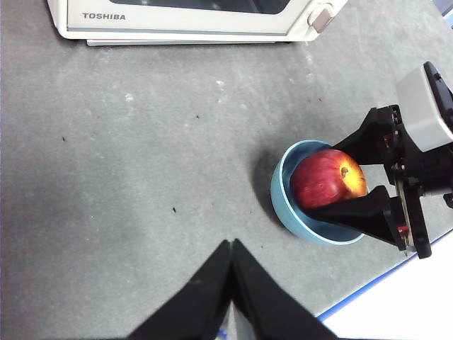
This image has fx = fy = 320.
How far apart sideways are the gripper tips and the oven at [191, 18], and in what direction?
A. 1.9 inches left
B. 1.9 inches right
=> A
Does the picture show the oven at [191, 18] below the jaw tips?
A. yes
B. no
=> B
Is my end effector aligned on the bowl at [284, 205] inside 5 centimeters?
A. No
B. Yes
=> A
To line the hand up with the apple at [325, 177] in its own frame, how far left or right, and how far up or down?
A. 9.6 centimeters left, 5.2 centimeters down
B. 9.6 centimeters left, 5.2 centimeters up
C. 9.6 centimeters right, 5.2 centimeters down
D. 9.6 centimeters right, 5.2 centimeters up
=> C
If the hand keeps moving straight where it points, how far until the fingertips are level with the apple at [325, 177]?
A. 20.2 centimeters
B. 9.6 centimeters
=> A
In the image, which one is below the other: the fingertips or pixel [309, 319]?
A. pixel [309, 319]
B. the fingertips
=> A
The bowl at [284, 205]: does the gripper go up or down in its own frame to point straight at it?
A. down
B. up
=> A
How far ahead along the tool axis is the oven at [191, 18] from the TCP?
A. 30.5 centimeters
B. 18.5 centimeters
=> A
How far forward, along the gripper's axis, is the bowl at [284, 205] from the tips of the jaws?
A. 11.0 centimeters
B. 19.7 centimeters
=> B
